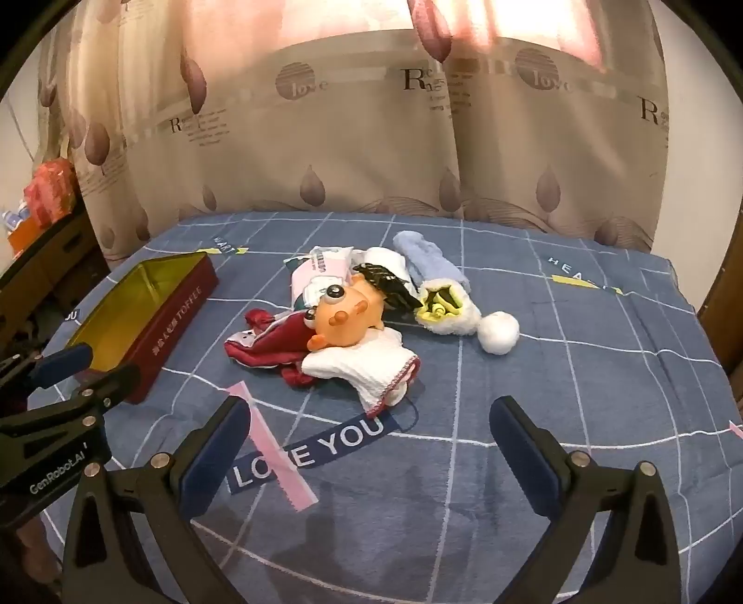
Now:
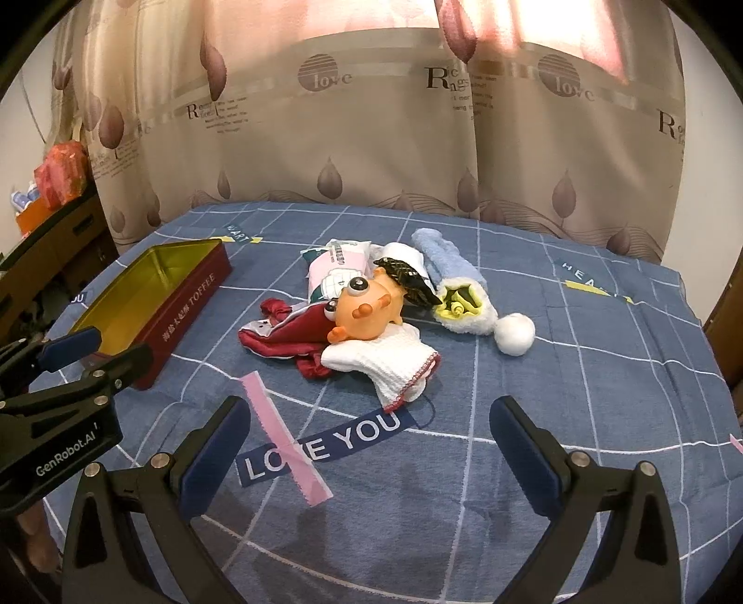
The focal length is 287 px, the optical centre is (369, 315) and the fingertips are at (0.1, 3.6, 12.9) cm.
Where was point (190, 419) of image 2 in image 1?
[179, 431]
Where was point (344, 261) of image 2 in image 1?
[326, 268]
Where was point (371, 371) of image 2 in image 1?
[351, 378]
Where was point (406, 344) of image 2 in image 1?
[385, 348]
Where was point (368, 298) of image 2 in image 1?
[344, 305]
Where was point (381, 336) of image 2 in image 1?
[361, 341]
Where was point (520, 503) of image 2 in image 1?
[506, 504]
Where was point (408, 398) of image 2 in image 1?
[390, 403]
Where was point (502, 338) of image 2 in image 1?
[485, 337]
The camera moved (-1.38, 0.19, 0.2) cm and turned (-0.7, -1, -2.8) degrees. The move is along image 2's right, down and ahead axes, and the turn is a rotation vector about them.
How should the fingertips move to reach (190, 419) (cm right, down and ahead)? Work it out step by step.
Match in image 1: (179, 431)
Lens distortion: too large to triangulate
Depth ~ 19.5 cm
Right of the camera ~ -15.1 cm
Down from the camera ~ 8.7 cm
Offset = (right, down, depth) - fingertips = (-15.1, 8.7, 19.5) - (0.1, 3.6, 12.9) = (-15.2, 5.1, 6.6) cm
Is that point where the fingertips would close? no
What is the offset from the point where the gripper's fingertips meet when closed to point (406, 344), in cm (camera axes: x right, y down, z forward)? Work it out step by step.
Match in image 1: (385, 348)
Lens distortion: small
With the camera's turn undone = (385, 348) rotated by (0.7, 1, 2.8) degrees = (388, 345)
Disparity in x = 388 - 406 = -18 px
Pixels from centre = 388 - 369 = 19 px
Depth = (focal length * move right - pixels from centre * move ahead) / disparity = (287 * (-1.38) - 19 * 0.2) / (-18) = (-396.06 - 3.8) / (-18) = -399.86 / (-18) = 22.2 cm
Right of the camera = (x - centre x) * depth / focal length = (406 - 369) * 22.2 / 287 = 2.9 cm
Down from the camera = (y - centre y) * depth / focal length = (344 - 315) * 22.2 / 287 = 2.2 cm
Offset = (right, down, depth) - fingertips = (2.9, 2.2, 22.2) - (0.1, 3.6, 12.9) = (2.8, -1.4, 9.3) cm
Is that point where the fingertips would close? no
